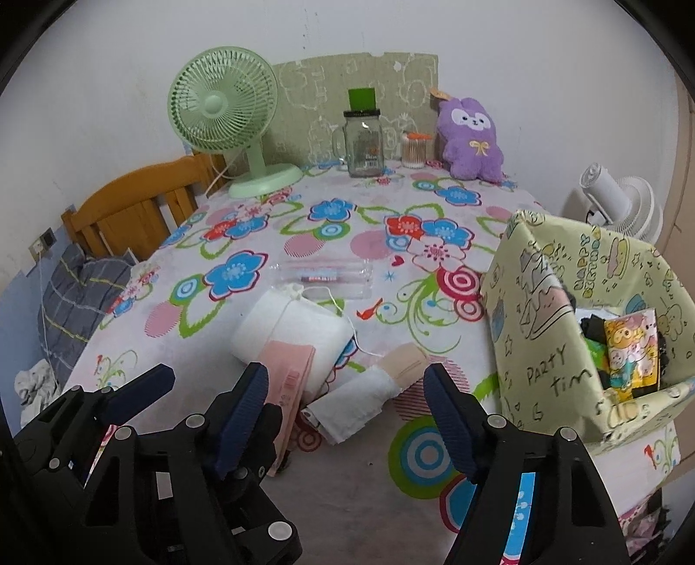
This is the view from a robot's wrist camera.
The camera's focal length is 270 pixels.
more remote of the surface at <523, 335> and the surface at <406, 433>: The surface at <406, 433>
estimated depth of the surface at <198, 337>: 233 millimetres
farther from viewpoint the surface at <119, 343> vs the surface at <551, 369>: The surface at <119, 343>
